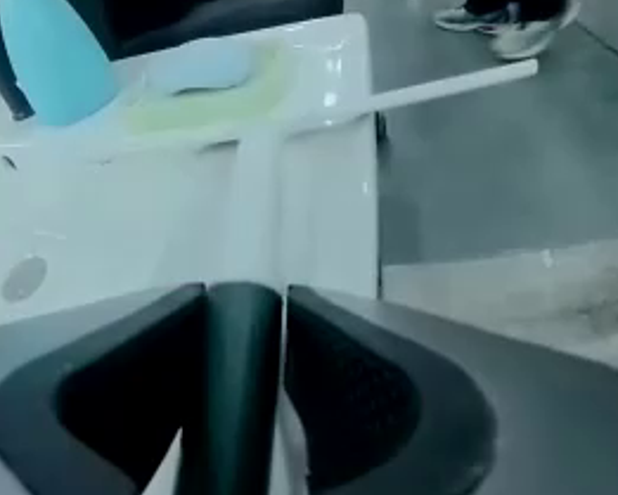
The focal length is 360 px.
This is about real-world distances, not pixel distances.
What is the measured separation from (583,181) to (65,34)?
905 mm

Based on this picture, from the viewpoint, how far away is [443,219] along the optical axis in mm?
701

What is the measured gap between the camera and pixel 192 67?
0.217m

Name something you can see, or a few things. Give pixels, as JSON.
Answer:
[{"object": "dark handle", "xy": [209, 467]}, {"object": "blade", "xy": [446, 81]}]

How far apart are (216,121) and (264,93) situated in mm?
35

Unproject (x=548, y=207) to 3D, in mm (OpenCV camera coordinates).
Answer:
(470, -50, 666)

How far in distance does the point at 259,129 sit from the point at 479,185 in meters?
0.663

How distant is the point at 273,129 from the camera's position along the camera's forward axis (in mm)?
184

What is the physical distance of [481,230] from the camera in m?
0.672

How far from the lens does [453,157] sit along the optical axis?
2.566ft

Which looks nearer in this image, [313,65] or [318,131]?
[318,131]

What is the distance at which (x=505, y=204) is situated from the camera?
68.9cm

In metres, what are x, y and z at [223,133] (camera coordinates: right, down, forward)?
(-0.048, -0.063, 0.193)

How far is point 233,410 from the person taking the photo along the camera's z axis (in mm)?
95

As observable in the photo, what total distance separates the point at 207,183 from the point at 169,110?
0.082 meters

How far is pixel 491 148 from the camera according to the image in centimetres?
77.5

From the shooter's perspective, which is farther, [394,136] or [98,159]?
[394,136]

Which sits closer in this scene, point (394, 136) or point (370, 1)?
point (394, 136)
